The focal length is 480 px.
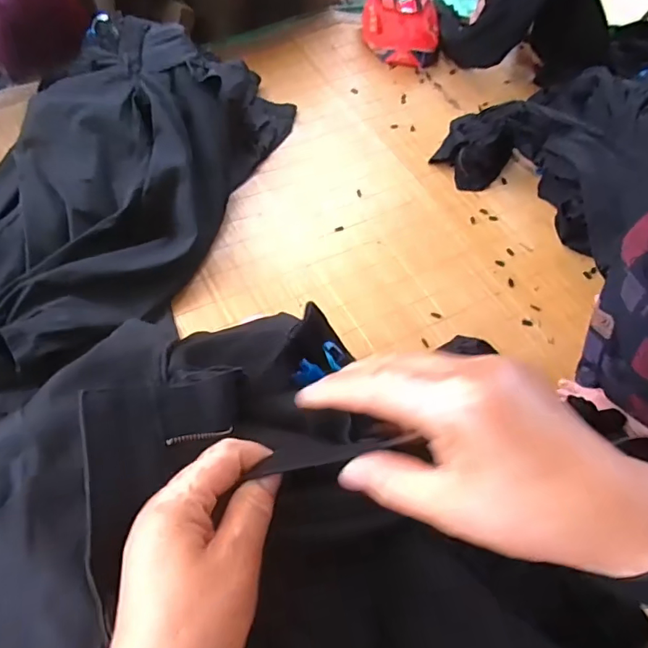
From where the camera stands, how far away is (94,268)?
89.7cm

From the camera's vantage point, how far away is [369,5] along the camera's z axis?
1.415 metres

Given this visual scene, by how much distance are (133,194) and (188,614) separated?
2.921 feet

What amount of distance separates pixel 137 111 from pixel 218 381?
0.891 meters

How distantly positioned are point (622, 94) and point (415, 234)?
633 mm

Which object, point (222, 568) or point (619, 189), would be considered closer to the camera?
point (222, 568)

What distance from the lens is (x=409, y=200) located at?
1.176 meters

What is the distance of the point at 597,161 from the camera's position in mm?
1060

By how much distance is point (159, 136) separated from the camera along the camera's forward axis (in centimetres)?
99.7

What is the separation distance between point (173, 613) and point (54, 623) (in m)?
0.132

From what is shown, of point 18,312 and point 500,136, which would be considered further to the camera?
point 500,136

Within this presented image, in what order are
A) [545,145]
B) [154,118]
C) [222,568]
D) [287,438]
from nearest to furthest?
[222,568], [287,438], [154,118], [545,145]

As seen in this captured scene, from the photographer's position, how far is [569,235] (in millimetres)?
1092

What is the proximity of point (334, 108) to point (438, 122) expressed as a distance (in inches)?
11.50

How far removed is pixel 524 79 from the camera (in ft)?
5.100

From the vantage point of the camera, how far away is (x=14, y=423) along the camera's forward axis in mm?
310

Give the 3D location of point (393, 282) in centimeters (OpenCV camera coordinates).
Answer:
(15.0, -8.9, 103.6)

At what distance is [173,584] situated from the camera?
0.685 ft

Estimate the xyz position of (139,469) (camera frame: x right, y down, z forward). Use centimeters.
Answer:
(-10.5, 8.3, 27.3)

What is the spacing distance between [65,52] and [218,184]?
2.429ft

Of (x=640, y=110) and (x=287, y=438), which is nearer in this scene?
(x=287, y=438)

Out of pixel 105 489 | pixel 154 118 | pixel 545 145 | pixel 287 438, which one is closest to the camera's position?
pixel 105 489

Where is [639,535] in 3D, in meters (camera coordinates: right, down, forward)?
(0.124, 0.083, 0.191)
